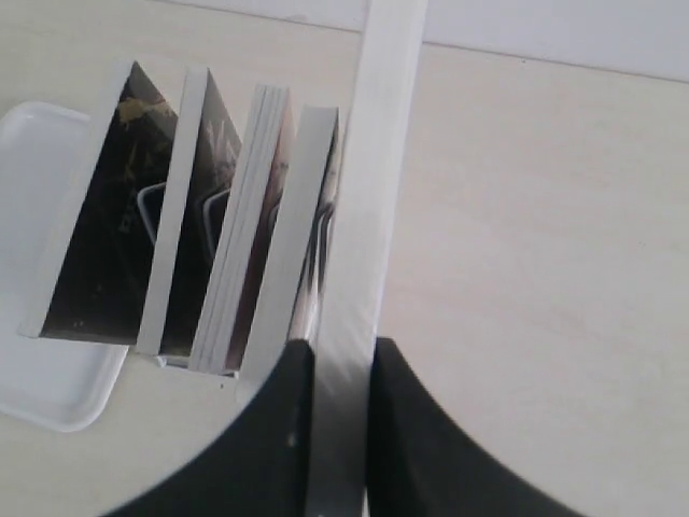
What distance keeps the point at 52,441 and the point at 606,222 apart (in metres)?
0.50

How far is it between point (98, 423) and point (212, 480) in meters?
0.43

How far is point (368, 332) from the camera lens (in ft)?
0.33

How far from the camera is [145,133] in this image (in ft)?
1.00

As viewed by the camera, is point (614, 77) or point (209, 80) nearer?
point (209, 80)

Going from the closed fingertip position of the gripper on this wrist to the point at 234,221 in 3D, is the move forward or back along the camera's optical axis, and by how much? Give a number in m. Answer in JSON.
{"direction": "forward", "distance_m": 0.134}

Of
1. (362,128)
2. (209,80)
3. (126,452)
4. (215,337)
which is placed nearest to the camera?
(362,128)

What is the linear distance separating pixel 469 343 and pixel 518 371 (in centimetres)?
4.4

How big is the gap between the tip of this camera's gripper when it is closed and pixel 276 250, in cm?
13.7

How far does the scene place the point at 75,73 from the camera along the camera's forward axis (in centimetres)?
52.3

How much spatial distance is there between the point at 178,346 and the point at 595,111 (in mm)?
426

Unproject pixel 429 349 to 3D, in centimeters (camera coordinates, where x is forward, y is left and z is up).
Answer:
(44.7, -7.3, -9.5)

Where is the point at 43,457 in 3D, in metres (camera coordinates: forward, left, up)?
(0.434, 0.243, -0.179)

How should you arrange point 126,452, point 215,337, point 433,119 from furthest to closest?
point 433,119 > point 126,452 > point 215,337

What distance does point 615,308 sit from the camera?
0.45 metres

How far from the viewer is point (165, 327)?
0.817 feet

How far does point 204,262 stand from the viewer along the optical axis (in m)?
0.30

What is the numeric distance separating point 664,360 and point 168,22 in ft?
1.80

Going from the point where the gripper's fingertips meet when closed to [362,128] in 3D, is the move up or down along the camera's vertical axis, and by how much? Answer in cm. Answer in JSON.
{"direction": "up", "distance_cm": 5.2}

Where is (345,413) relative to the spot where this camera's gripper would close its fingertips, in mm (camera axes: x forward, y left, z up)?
(-20, -1, -1)

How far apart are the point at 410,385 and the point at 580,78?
0.49 meters

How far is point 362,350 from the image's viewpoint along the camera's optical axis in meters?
0.10

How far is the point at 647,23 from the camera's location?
0.44m

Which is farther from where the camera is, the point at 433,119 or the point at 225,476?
the point at 433,119

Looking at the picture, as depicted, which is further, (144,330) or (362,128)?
(144,330)

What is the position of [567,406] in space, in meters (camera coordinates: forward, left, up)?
(0.432, -0.182, -0.138)

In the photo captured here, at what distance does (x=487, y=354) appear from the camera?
0.44 metres
